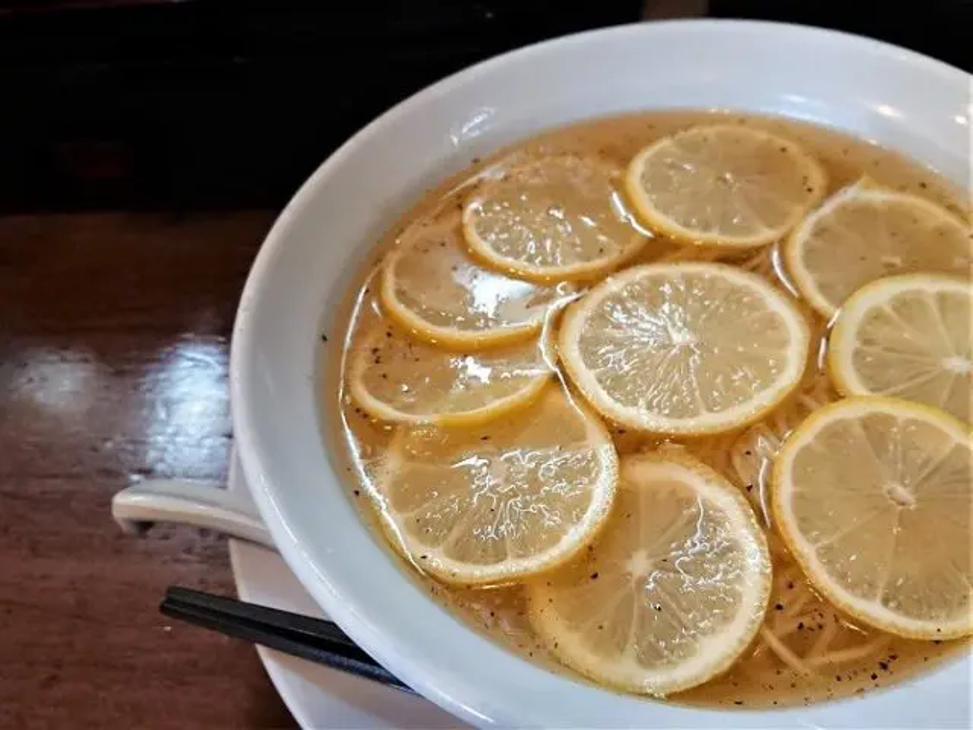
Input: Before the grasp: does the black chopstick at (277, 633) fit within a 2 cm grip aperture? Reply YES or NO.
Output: YES.
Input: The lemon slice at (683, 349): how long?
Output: 6.2 cm.
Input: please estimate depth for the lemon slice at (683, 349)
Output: 37.3 cm.
